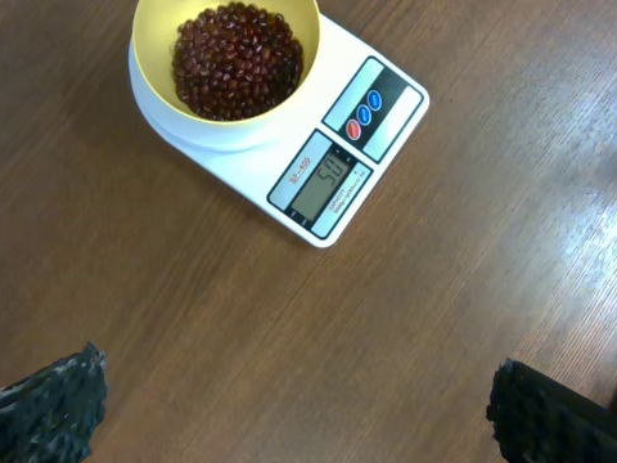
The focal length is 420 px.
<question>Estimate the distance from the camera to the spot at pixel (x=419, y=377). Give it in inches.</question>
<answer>The camera is 12.8 inches from the spot at pixel (x=419, y=377).</answer>
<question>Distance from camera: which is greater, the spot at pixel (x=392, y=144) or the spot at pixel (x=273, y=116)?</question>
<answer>The spot at pixel (x=392, y=144).</answer>
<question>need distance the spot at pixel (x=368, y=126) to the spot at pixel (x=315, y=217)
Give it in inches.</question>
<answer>About 3.2 inches.</answer>
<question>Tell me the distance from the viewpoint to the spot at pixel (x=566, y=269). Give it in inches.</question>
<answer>About 13.2 inches.</answer>
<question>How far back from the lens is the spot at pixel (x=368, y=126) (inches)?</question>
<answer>12.8 inches, roughly.</answer>
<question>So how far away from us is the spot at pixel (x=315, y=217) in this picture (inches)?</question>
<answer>The depth is 12.5 inches.</answer>
